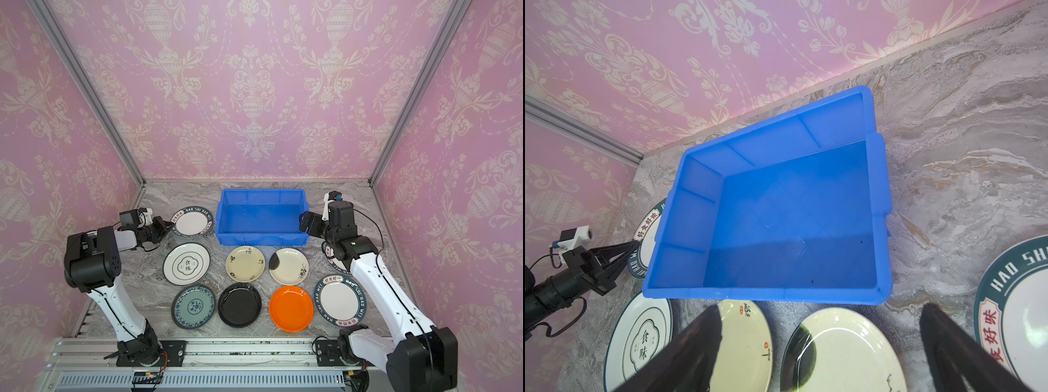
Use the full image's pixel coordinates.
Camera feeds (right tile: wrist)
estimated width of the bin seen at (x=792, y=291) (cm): 24.3
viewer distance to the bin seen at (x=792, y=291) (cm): 22.9
